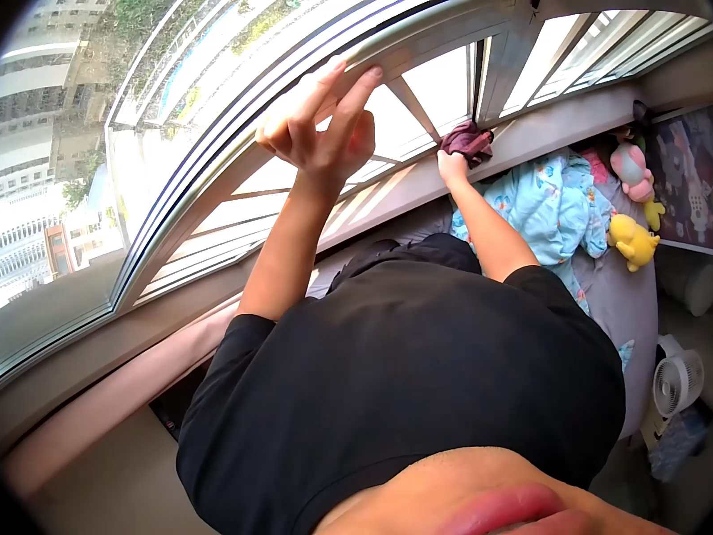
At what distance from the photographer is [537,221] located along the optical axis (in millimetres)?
715

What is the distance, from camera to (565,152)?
65.0cm

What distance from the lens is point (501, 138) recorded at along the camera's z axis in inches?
24.30

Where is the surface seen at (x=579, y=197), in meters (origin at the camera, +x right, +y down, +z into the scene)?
(0.656, -0.204, 0.593)

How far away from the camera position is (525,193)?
0.70 m

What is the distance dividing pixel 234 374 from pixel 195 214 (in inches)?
8.54

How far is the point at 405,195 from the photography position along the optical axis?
0.82 metres

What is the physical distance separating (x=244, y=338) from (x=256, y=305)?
0.183 ft

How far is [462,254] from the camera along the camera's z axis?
0.61 m

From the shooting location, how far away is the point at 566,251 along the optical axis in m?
0.67

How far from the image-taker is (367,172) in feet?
2.45

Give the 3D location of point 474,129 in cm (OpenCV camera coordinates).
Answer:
(28.9, -34.2, 57.4)

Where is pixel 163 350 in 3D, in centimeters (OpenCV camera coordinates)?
(-63.5, 27.4, 71.0)

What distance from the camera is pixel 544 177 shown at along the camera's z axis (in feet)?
2.11

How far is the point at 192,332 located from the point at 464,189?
92.3cm
